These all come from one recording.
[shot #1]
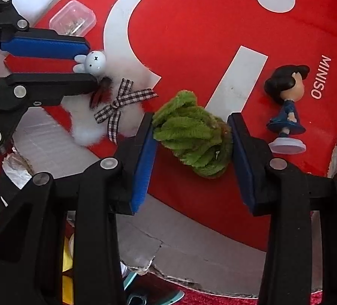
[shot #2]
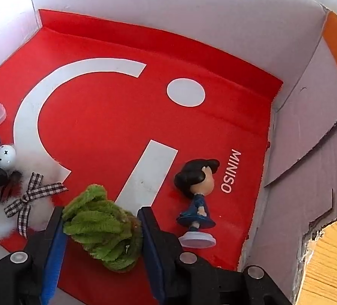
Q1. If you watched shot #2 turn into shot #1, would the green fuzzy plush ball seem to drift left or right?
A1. Right.

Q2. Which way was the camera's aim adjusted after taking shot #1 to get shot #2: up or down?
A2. Up.

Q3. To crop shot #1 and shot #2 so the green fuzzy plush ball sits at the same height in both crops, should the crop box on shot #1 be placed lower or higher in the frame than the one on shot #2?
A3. Higher.

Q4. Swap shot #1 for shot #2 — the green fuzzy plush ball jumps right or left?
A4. Left.

